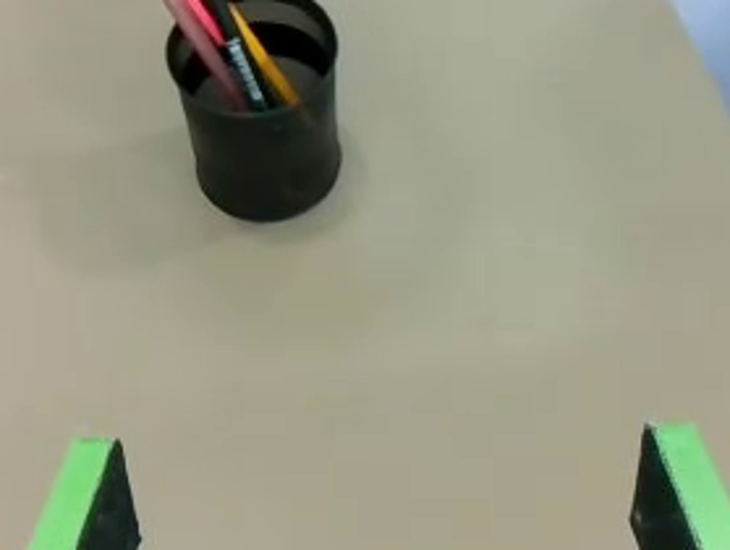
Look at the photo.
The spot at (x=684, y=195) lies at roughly 520 mm from the camera.
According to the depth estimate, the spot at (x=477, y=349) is 479 mm from the camera.
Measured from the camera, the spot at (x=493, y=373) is 473 mm away.
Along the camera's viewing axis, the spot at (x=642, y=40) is 572 mm out.
